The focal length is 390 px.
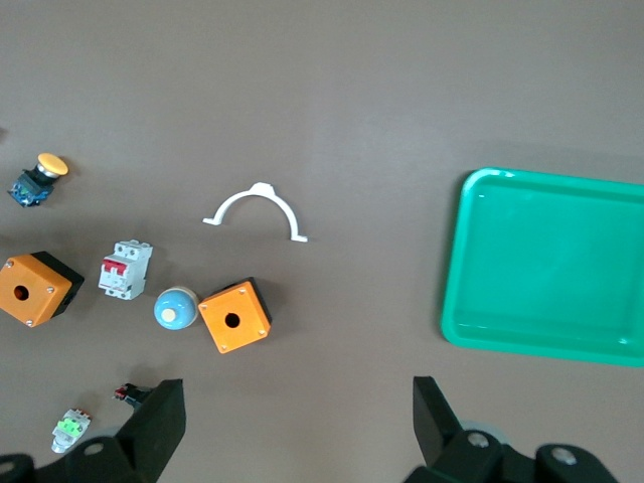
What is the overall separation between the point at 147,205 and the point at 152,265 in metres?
0.090

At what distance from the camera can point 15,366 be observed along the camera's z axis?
2.032 feet

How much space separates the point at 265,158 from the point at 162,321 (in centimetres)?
28.1

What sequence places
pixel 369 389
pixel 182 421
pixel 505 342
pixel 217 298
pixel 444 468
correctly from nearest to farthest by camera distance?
pixel 444 468 < pixel 182 421 < pixel 217 298 < pixel 505 342 < pixel 369 389

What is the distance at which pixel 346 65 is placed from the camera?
0.548 metres

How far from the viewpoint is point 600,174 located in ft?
1.846

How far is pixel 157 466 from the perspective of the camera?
0.125 meters

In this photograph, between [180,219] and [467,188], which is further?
[180,219]

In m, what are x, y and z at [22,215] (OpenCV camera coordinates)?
(-0.458, -0.041, 0.585)

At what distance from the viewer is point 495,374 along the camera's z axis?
0.608 meters

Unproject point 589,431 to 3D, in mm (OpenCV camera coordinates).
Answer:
(424, 301, 618)

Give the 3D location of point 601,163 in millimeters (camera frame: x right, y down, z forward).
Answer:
(402, -116, 561)

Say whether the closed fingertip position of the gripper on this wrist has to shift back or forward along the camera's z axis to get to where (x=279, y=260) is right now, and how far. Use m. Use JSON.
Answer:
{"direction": "forward", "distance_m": 0.424}

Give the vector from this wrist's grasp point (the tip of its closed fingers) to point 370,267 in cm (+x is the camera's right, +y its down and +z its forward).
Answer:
(8.1, -2.4, 42.4)

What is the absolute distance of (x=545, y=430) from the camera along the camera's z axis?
61.9 centimetres

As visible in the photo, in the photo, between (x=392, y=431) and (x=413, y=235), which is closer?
(x=413, y=235)

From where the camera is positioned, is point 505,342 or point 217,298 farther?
point 505,342

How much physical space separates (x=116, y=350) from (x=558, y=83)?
0.775 m

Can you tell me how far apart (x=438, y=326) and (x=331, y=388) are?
194 mm

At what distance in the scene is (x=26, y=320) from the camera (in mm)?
537

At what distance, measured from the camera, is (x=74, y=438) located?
604mm

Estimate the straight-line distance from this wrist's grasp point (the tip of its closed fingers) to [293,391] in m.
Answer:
0.489

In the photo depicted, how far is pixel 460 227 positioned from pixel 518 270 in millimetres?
123

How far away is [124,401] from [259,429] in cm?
22.2

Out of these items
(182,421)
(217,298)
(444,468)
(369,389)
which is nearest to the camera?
(444,468)

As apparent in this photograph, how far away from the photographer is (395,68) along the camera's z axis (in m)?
0.547

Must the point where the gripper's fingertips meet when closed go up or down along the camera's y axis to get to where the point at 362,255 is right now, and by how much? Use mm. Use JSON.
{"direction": "up", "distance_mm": 42}
